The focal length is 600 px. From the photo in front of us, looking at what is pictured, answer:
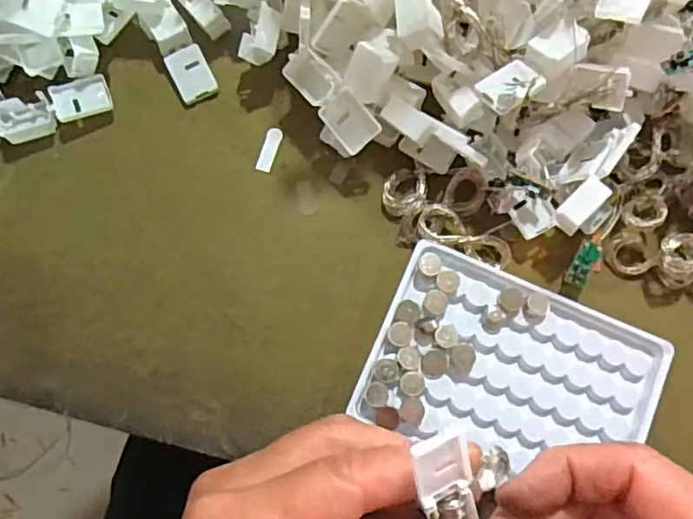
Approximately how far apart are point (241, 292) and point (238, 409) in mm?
55

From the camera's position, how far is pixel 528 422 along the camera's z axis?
277mm

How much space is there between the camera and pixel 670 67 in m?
0.266

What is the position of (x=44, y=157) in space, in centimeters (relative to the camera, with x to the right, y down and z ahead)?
(-15.1, -5.1, 30.1)

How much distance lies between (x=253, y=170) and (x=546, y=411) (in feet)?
0.603

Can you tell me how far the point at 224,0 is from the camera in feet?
0.982

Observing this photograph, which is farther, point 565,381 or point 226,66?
point 226,66

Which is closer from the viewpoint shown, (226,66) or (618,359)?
(618,359)

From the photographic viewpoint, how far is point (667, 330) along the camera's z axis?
0.293 m

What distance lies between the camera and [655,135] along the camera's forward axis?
0.940 feet

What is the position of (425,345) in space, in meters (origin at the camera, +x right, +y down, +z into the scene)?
(0.037, 0.041, 0.282)

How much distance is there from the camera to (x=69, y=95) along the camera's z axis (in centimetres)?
29.8

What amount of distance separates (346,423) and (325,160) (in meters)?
0.137

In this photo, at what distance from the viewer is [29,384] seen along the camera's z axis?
281 mm

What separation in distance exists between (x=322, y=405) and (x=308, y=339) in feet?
0.103

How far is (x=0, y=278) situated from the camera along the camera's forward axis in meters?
0.288

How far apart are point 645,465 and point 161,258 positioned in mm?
221

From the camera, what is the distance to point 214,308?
0.290 metres

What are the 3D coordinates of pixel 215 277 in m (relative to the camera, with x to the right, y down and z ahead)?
(-0.064, 0.009, 0.293)
